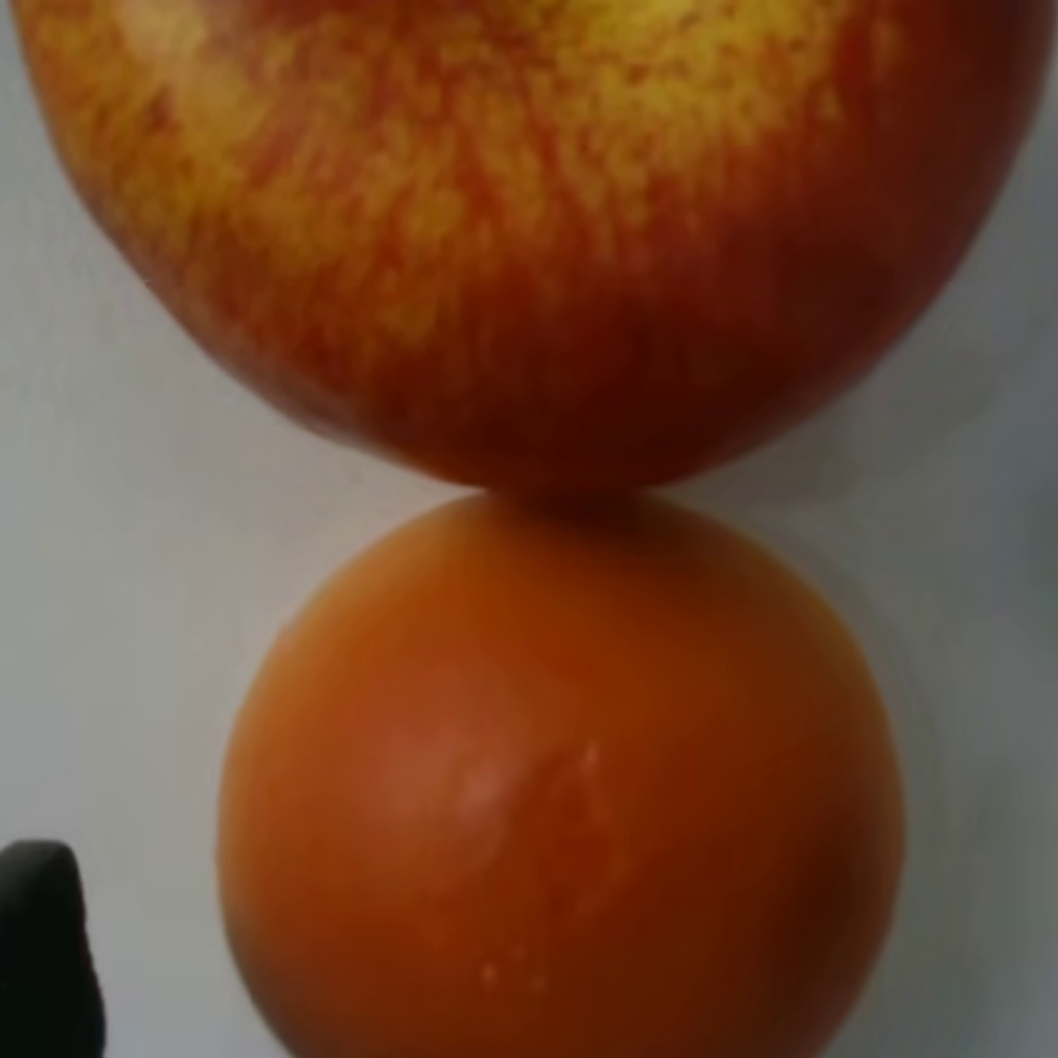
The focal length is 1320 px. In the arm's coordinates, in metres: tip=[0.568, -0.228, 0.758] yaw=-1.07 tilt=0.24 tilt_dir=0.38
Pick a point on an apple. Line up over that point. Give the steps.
Apple: at (534, 221)
Spot straight below the gripper: (616, 879)
Gap right in the image ≈ -0.007 m
Gap up in the image ≈ 0.055 m
Image right, in the arm's axes = (cos(yaw), sin(yaw)) = (cos(-1.07), sin(-1.07)) = (0.480, -0.877)
Image up, in the arm's axes = (-sin(yaw), cos(yaw)) = (0.877, 0.480)
Move = gap right × image right + gap up × image up = -0.007 × (0.480, -0.877) + 0.055 × (0.877, 0.480) = (0.045, 0.033) m
New position = tip + move = (0.568, -0.228) + (0.045, 0.033) = (0.613, -0.195) m
Length of the move = √(0.045² + 0.033²) = 0.056 m
Lined up already (within 0.02 m)? 0.056 ≥ 0.02, so no
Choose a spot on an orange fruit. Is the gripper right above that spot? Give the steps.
Orange fruit: at (565, 794)
Spot straight below the gripper: (616, 879)
Gap right in the image ≈ -0.005 m
Gap up in the image ≈ 0.014 m
Image right, in the arm's axes = (cos(yaw), sin(yaw)) = (cos(-1.07), sin(-1.07)) = (0.480, -0.877)
Image up, in the arm's axes = (-sin(yaw), cos(yaw)) = (0.877, 0.480)
Move = gap right × image right + gap up × image up = -0.005 × (0.480, -0.877) + 0.014 × (0.877, 0.480) = (0.010, 0.011) m
New position = tip + move = (0.568, -0.228) + (0.010, 0.011) = (0.578, -0.217) m
Length of the move = √(0.010² + 0.011²) = 0.015 m
Lined up (within 0.02 m)? 0.015 < 0.02, so yes
